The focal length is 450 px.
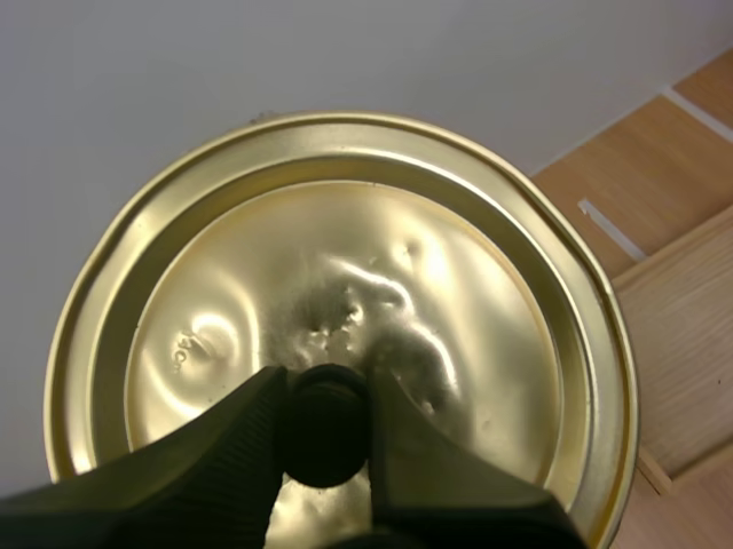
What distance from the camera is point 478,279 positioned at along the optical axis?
0.448ft

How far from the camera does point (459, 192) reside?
0.131m

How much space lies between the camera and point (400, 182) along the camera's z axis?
0.448 ft

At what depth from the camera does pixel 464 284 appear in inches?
5.40

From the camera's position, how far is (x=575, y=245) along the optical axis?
12.6cm

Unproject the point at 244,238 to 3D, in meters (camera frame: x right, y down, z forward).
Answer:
(-0.041, -0.010, 0.140)

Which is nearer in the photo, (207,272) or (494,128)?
(207,272)

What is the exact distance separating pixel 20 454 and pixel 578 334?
0.519 meters

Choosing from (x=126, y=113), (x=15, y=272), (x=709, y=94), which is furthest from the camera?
(x=709, y=94)

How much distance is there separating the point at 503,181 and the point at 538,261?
2.6 cm

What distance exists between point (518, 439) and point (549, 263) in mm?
54

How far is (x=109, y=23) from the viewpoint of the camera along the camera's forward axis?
7.31 inches

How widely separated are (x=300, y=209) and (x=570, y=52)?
0.337 m

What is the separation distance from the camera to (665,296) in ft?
1.324

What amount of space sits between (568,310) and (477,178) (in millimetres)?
47

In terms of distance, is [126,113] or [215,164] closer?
[215,164]

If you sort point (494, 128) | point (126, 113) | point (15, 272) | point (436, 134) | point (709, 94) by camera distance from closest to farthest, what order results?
point (436, 134) → point (126, 113) → point (15, 272) → point (494, 128) → point (709, 94)

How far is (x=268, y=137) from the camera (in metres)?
0.132

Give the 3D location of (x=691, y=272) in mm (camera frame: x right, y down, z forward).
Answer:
(292, 1, 406)

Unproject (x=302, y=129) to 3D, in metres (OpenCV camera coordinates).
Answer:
(-0.021, -0.042, 0.132)

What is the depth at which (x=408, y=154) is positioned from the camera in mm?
130

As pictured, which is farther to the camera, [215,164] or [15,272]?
[15,272]

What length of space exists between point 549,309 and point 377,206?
0.061m
